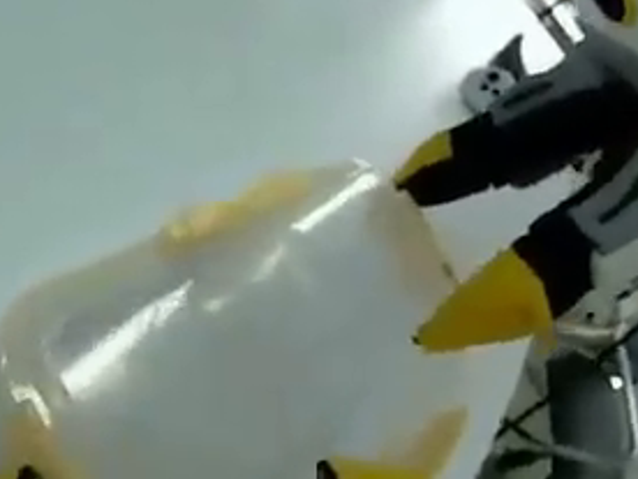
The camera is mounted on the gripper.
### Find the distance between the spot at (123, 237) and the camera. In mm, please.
Maybe 200mm.

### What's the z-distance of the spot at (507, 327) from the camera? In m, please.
It's roughly 0.153m from the lens.

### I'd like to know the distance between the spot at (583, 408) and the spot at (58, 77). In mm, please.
1259mm

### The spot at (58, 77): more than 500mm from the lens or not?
No.

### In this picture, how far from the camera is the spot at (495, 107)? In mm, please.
Estimated at 208mm.

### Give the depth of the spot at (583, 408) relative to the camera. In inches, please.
41.1in, roughly.

